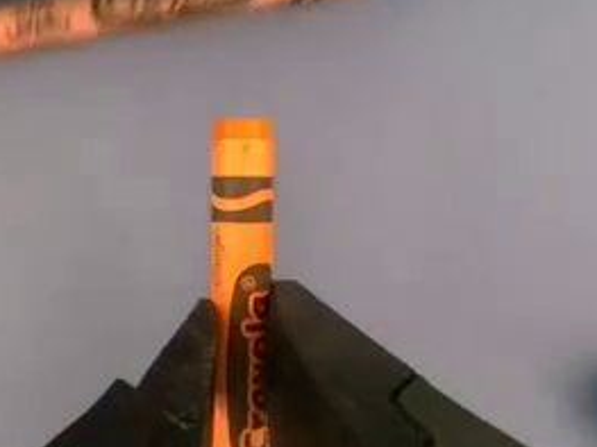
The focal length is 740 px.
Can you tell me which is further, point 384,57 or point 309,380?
point 384,57

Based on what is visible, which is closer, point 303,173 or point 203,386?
point 203,386

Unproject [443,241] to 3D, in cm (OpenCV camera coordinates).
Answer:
(2.5, 0.3, 14.1)

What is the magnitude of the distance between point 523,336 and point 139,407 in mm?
94

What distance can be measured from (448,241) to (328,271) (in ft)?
0.074

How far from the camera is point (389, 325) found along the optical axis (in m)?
0.139

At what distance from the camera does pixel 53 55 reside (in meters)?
0.124

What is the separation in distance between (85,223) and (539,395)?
0.088 m

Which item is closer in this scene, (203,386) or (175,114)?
(203,386)

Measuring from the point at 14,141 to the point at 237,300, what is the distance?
0.056 metres

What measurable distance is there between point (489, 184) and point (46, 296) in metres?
0.082

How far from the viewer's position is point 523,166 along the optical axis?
0.476 ft

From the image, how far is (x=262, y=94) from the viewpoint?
0.438 feet

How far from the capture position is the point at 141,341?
0.421 feet

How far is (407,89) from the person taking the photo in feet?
0.459

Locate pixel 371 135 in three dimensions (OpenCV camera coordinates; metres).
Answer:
(0.012, -0.016, 0.138)

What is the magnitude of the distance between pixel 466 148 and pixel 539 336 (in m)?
0.036

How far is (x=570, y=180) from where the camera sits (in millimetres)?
147

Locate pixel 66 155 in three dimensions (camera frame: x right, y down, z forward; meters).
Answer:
(-0.041, -0.012, 0.125)

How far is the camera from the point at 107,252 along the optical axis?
0.416 feet

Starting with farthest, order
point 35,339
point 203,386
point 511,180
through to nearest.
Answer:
point 511,180 > point 35,339 > point 203,386

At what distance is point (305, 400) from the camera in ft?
0.238

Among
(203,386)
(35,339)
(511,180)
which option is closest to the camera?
(203,386)
